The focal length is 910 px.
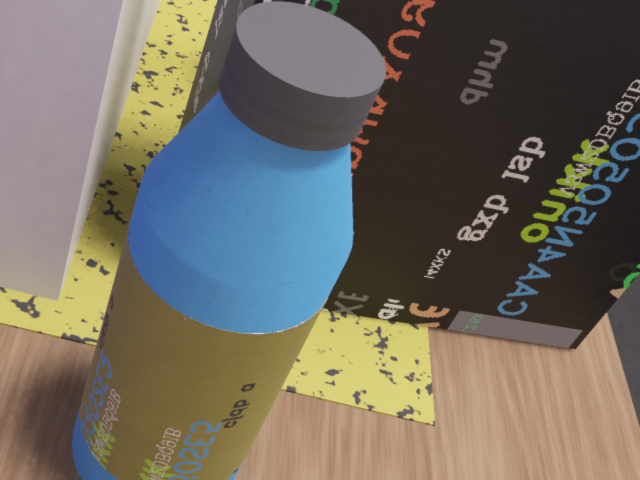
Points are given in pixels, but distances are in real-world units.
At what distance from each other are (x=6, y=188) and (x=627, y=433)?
23.1 cm

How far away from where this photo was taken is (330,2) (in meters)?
0.236

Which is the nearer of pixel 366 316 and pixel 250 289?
pixel 250 289

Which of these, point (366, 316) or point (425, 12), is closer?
point (425, 12)

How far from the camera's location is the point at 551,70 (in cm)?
25.8

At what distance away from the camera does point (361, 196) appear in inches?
11.26

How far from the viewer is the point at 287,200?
178 mm

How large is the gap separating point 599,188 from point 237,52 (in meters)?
0.165

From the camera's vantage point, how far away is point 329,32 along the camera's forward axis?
179 millimetres

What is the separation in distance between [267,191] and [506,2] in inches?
4.04

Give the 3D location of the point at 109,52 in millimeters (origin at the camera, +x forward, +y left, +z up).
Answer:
(226, 52, 46)

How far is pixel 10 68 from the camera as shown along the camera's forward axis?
0.231 meters

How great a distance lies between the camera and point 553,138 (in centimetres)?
27.6

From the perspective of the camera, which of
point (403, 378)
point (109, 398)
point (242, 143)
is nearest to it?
point (242, 143)

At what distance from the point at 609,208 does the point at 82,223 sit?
0.174 meters

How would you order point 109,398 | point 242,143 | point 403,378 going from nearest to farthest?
point 242,143 → point 109,398 → point 403,378

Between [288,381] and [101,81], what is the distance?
11.7 cm

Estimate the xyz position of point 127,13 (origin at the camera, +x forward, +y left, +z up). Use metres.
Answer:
(0.243, 0.051, 0.060)

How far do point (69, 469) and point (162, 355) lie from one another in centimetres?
7.0

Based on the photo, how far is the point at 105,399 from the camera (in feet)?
0.739

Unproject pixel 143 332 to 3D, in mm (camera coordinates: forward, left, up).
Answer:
(202, 39, -20)

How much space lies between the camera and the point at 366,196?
286mm

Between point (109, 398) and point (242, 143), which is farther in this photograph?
point (109, 398)
